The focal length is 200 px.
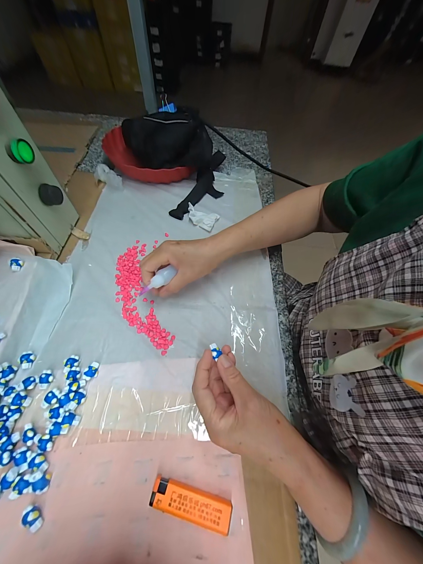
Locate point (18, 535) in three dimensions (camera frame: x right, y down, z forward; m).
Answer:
(-0.186, 0.244, 0.192)

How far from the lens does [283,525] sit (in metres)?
0.209

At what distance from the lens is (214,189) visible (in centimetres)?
48.2

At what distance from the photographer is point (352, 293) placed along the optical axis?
22.8 centimetres

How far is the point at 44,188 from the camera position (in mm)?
311

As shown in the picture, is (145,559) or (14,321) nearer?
(145,559)

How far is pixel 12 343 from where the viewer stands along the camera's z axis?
10.65 inches

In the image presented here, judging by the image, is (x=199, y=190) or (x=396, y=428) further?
(x=199, y=190)

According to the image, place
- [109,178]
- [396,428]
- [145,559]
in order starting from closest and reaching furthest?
[396,428] → [145,559] → [109,178]

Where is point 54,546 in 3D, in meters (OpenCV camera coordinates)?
(-0.149, 0.250, 0.190)

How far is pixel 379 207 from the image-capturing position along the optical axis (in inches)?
8.98

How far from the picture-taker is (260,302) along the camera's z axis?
336 mm

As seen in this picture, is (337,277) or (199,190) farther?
(199,190)

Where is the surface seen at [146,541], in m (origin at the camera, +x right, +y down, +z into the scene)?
(-0.063, 0.248, 0.193)

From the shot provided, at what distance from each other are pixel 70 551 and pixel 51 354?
0.197 m

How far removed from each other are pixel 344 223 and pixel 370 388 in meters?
0.268

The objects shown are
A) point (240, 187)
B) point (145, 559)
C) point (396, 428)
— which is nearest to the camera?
point (396, 428)

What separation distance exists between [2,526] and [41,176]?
0.420 metres

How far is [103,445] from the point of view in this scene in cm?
22.9

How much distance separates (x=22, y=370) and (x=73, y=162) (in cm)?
50.1

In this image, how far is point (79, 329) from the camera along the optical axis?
29.5 centimetres

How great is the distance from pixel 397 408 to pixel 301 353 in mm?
116

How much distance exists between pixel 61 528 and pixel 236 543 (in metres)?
0.172
